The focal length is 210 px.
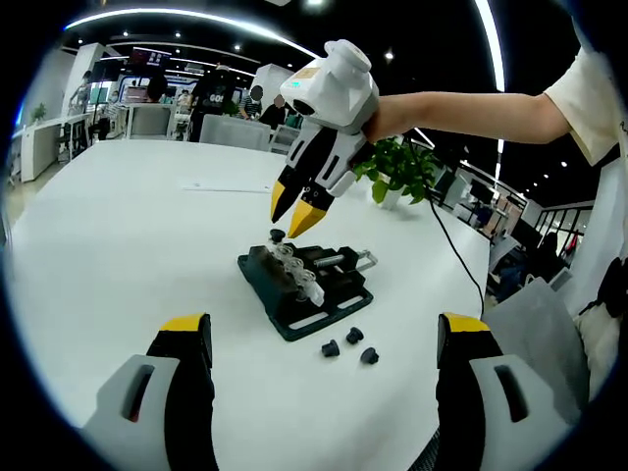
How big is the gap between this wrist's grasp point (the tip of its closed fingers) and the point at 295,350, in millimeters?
99

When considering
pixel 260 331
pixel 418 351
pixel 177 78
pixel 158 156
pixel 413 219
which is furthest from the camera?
pixel 177 78

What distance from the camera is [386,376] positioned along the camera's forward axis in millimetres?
177

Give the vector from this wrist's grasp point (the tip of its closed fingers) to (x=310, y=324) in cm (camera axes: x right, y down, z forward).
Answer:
(-1.6, 5.1, 9.9)

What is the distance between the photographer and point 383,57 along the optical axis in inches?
118.12

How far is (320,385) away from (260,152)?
113.0 centimetres

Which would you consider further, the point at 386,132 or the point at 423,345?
the point at 423,345

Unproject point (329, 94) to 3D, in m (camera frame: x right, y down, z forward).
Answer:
(0.006, -0.106, 0.142)

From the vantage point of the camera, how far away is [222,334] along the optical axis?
0.549 ft

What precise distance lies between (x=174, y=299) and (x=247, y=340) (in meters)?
0.093

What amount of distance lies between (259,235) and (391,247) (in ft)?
1.058

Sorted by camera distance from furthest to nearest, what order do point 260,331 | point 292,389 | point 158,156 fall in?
point 158,156, point 260,331, point 292,389

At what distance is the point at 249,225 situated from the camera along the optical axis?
37.0cm

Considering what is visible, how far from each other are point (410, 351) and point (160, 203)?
49.0cm

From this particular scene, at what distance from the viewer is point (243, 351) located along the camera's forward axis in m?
0.160

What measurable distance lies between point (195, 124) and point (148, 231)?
7.886 ft

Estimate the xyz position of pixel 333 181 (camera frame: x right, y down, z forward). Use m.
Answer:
(0.011, -0.044, 0.196)

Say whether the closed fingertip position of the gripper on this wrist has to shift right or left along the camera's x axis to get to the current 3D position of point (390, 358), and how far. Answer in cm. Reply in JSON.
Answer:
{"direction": "right", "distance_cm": 7.8}

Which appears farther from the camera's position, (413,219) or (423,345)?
(413,219)

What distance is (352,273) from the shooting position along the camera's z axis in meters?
0.299

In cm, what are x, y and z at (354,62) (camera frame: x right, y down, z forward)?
(2.6, -13.0, 12.4)

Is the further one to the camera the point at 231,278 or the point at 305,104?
the point at 231,278

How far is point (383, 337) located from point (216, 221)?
328 millimetres

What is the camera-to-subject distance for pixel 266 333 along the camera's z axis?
0.623 ft

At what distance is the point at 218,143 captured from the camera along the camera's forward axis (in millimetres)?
1082

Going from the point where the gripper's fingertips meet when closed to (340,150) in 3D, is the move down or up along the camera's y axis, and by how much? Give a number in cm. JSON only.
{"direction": "up", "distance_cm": 13.4}

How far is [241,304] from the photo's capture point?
210 millimetres
